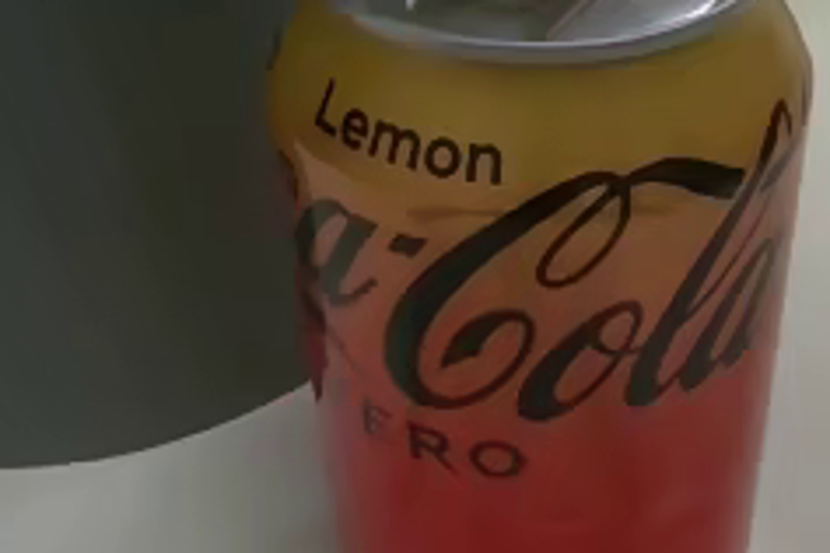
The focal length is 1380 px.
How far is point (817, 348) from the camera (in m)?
0.28
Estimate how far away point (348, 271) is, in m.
0.16
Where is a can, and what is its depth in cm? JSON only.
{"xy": [544, 288], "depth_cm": 14.8}
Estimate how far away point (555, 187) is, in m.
0.14
